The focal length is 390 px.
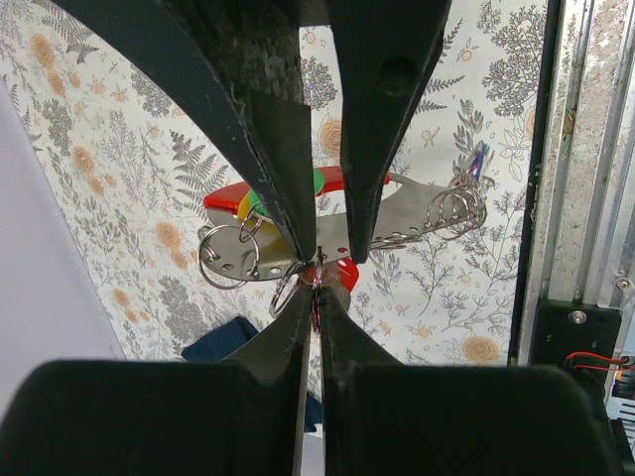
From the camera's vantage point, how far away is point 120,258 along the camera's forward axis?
0.644m

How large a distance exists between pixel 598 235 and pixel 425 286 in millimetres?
171

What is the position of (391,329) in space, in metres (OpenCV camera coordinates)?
(0.090, 0.109, 0.485)

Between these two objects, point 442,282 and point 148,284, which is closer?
point 442,282

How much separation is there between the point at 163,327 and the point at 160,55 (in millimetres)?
692

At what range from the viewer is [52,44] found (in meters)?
0.494

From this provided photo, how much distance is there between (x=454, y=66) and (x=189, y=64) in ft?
1.028

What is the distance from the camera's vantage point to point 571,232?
13.78 inches

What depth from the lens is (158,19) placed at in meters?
0.064

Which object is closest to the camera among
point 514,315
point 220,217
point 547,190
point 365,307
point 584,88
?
point 220,217

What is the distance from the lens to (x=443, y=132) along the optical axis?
0.356 metres

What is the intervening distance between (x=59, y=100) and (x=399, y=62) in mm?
625

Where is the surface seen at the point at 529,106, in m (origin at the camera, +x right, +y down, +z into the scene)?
(0.175, -0.114, 0.320)

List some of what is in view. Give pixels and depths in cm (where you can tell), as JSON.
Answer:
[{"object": "flat grey fob", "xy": [397, 220], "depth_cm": 16.6}, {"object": "keyring", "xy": [316, 280]}]

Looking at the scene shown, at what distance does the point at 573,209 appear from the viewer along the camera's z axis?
1.118 feet

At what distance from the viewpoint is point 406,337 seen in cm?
48.1

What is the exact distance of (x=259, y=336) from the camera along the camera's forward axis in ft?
0.304

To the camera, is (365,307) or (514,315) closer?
(514,315)
